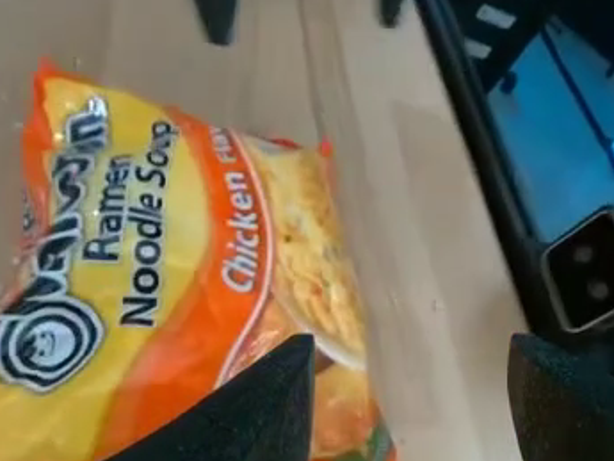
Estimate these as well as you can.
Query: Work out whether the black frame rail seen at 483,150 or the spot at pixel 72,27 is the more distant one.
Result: The black frame rail seen at 483,150.
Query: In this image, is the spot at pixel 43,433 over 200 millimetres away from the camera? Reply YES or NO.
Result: NO.
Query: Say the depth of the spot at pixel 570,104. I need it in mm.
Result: Around 2504 millimetres.
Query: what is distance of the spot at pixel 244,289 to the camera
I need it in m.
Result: Around 0.159 metres.
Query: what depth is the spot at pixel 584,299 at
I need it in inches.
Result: Around 9.3 inches.
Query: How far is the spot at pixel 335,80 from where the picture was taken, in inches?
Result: Around 12.3 inches.
